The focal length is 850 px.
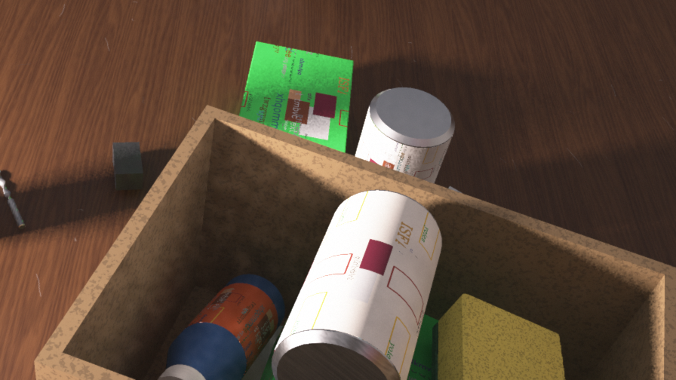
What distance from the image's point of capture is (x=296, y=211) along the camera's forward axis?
0.551 m

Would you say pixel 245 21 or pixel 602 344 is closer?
pixel 602 344

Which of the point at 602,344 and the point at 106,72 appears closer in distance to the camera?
the point at 602,344

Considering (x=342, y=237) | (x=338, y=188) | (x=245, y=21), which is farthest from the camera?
(x=245, y=21)

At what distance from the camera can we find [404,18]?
3.097 feet

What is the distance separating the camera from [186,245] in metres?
0.562

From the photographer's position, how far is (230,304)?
20.91 inches

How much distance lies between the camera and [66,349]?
39.2cm

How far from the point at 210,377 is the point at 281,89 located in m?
0.307

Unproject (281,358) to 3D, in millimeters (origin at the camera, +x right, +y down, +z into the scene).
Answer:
(-27, 81, 411)

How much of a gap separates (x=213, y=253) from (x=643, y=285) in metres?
0.288

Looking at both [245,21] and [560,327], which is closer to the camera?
[560,327]

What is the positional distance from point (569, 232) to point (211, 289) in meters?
0.268

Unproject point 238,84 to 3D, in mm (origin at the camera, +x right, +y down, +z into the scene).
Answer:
(-94, -101, 811)

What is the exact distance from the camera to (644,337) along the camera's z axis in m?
0.495

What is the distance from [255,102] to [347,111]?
77 millimetres

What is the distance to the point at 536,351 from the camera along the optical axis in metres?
0.477

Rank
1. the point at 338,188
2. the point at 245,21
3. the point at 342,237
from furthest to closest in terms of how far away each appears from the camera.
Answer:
the point at 245,21 → the point at 338,188 → the point at 342,237

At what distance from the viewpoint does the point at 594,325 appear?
543mm

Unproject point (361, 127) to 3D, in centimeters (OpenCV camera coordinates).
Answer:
(2.2, -5.8, 80.1)

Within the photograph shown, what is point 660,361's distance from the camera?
0.457 meters

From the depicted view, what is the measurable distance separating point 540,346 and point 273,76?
353mm

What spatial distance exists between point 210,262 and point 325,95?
19.3cm
